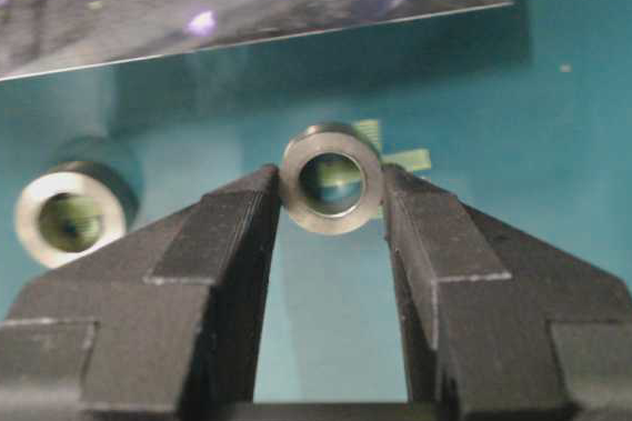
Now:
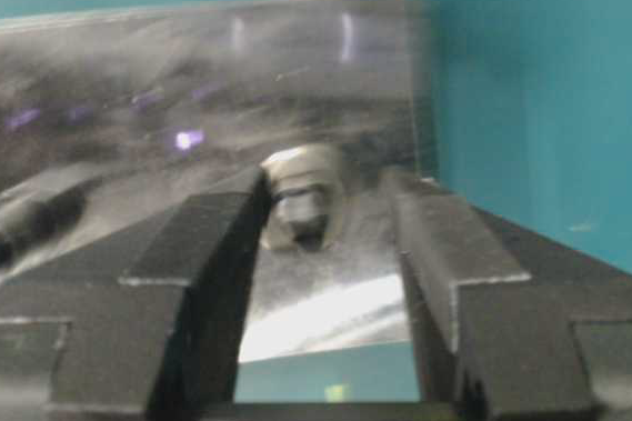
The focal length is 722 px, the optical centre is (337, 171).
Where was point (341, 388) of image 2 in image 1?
[375, 125]
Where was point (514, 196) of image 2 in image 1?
out of view
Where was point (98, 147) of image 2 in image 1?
out of view
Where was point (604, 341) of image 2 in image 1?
on the gripper
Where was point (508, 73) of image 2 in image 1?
out of view
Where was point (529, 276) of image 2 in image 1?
on the gripper
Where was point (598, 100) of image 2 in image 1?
out of view
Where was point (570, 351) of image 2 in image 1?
on the gripper
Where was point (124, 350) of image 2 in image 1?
on the gripper
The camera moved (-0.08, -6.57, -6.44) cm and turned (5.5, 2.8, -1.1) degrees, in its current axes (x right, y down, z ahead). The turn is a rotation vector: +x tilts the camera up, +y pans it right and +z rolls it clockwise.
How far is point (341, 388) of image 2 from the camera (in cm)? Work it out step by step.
Same point in image 1: (375, 125)
Lens distortion: small
With the camera's turn undone = (375, 125) rotated by (-5.5, -2.8, 1.1) degrees = (340, 195)
Shift in y = 195 − 388 = -193 px
Pixels from centre = 195 − 171 = 24 px
Depth = (focal length × move down − pixels from centre × move ahead) / shift = (722 × (-6.57) − 24 × (-6.44)) / (-193) = (-4743.54 − (-154.56)) / (-193) = -4588.98 / (-193) = 23.8 cm
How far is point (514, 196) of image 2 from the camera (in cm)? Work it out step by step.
Same point in image 1: out of view, so can't triangulate
Estimated depth ≈ 23.0 cm
